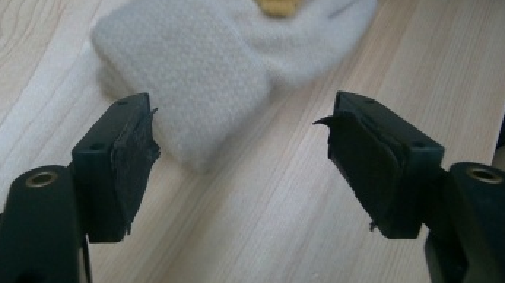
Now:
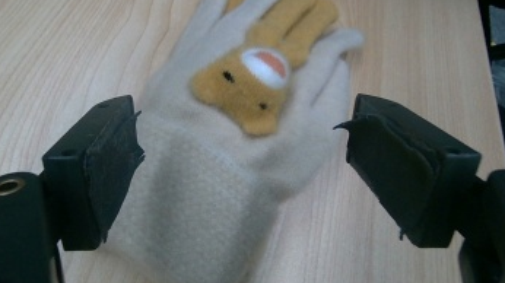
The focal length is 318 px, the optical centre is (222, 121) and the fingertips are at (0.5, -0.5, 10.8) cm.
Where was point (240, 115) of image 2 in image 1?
out of view
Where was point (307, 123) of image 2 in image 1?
[320, 27]
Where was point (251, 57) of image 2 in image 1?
out of view
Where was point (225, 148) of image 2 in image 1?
[238, 22]
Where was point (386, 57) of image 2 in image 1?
[419, 8]
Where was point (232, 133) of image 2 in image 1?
[249, 9]
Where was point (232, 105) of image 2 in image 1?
out of view
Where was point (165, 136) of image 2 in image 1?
out of view
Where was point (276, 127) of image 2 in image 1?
[292, 13]
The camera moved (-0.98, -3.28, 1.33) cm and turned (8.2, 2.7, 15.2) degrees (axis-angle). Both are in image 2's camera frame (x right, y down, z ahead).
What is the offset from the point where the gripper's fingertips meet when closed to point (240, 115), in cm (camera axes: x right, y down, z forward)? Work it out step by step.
In image 1: out of view, so can't triangulate
Depth by eye ~ 13.0 cm
Right of the camera = (x - centre x) * depth / focal length = (240 - 222) * 13.0 / 318 = 0.7 cm
Down from the camera = (y - centre y) * depth / focal length = (115 - 121) * 13.0 / 318 = -0.2 cm
Offset = (right, down, depth) - fingertips = (0.7, -0.2, 13.0) - (0.5, -0.5, 10.8) = (0.2, 0.3, 2.2) cm
Would closing now pinch that exact spot? no
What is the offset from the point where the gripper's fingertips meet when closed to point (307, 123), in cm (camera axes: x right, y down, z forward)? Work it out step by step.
In image 1: (320, 27)
Lens distortion: small
With the camera's turn undone = (320, 27) rotated by (-8.2, -2.7, -15.2) degrees = (280, 56)
Shift in y = 56 - 123 = -67 px
Pixels from centre = 56 - 121 = -65 px
Depth = (focal length * move down - pixels from centre * move ahead) / shift = (318 * (-3.28) - (-65) * 1.33) / (-67) = (-1043.04 - (-86.45)) / (-67) = -956.59 / (-67) = 14.3 cm
Right of the camera = (x - centre x) * depth / focal length = (307 - 222) * 14.3 / 318 = 3.8 cm
Down from the camera = (y - centre y) * depth / focal length = (123 - 121) * 14.3 / 318 = 0.1 cm
Offset = (right, down, depth) - fingertips = (3.8, 0.1, 14.3) - (0.5, -0.5, 10.8) = (3.3, 0.6, 3.5) cm
Would closing now pinch that exact spot? no
